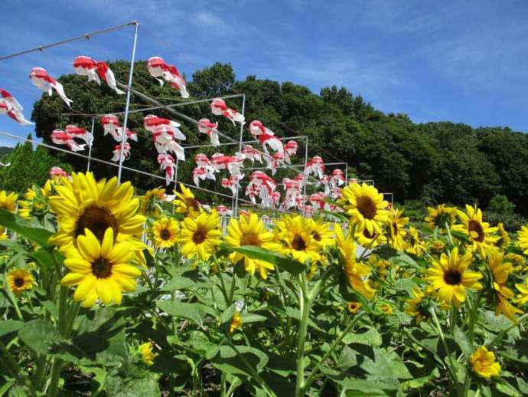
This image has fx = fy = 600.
The distance of the dark sunflower center at (96, 221) from the sunflower stem at (331, 349) is about 23 inches.
The distance from the camera to the dark sunflower center at (96, 221) comes out to 47 inches.
Looking through the camera, the sunflower stem at (331, 349) is about 52 inches away.
The surface at (96, 336) lies at a distance from the yellow sunflower at (94, 209) of about 10 inches.
Measured from the camera, the yellow sunflower at (94, 209) is 47 inches away.
Measured in 3D, the distance from the surface at (86, 223) to the surface at (125, 248) is 4 inches.
